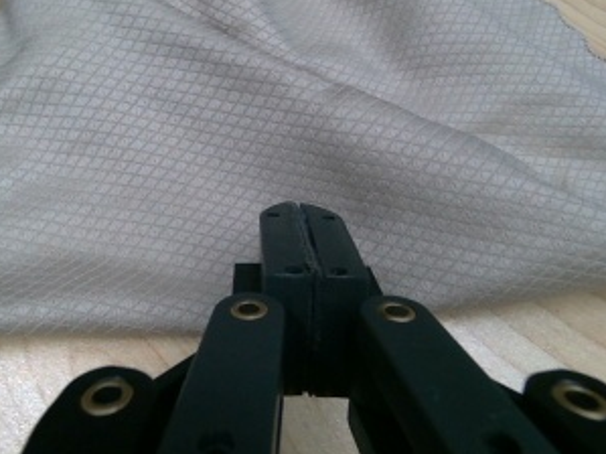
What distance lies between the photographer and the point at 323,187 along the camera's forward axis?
11.1 centimetres

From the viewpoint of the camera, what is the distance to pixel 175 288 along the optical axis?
88 millimetres

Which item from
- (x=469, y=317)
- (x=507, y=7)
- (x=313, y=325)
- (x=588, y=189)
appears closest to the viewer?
(x=313, y=325)

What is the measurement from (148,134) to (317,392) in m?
0.07

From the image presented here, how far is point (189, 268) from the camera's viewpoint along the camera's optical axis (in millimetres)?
91

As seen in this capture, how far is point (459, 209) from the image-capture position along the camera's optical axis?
102mm

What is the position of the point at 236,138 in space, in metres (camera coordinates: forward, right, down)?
(0.109, -0.017, -0.022)

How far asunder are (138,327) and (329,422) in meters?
0.04

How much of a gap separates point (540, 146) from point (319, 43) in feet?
0.26

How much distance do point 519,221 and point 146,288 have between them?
0.268ft

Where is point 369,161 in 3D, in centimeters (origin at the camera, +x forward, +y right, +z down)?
(10.6, 1.5, -1.6)

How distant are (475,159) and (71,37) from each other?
0.378ft

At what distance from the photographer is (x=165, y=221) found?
0.306 ft

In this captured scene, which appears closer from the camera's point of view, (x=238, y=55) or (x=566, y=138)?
(x=238, y=55)

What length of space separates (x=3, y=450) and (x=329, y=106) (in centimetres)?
10.8

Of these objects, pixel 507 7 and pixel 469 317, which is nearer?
pixel 469 317

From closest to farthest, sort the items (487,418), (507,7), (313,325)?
1. (487,418)
2. (313,325)
3. (507,7)

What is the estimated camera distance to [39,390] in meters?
0.09

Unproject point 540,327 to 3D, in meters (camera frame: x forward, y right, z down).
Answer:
(0.121, 0.061, 0.026)

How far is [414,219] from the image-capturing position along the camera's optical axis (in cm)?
10.4

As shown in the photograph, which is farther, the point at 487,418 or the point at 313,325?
the point at 313,325

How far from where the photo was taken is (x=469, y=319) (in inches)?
4.15

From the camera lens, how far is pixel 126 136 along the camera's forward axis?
100 mm
